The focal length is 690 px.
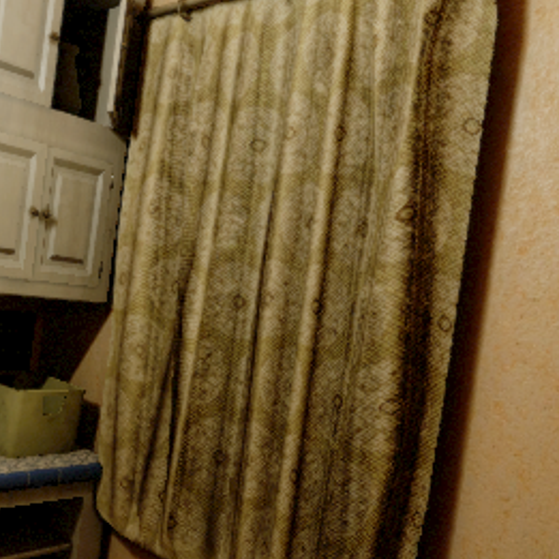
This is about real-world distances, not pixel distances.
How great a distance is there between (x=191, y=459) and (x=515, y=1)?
143 cm

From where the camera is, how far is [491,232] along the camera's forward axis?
160 cm

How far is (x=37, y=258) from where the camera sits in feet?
7.30

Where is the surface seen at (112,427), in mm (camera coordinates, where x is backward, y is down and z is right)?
(-2251, 504, -568)

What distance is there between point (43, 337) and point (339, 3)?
176cm

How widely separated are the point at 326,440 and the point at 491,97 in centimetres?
91

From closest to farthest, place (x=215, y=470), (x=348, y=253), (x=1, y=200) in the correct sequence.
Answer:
(x=348, y=253), (x=215, y=470), (x=1, y=200)

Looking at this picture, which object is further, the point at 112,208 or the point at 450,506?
the point at 112,208

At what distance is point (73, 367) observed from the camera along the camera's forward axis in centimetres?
262

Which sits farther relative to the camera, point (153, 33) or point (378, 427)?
point (153, 33)

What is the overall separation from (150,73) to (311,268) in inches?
38.7

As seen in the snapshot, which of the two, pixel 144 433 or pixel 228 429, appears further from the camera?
pixel 144 433

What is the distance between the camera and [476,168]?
1.64 metres

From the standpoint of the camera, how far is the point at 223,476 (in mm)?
1955

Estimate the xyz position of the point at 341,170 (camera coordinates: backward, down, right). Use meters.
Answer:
(-1.76, -0.27, 0.15)

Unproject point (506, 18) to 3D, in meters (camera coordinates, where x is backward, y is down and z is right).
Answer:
(-1.64, -0.59, 0.51)

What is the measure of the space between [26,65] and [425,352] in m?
1.52

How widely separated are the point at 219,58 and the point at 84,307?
1.10 metres

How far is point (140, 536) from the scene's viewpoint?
2117mm

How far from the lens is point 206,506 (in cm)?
195

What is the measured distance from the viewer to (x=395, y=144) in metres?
1.61

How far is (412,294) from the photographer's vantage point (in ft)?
5.09

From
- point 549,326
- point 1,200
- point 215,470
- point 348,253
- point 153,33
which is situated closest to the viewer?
point 549,326
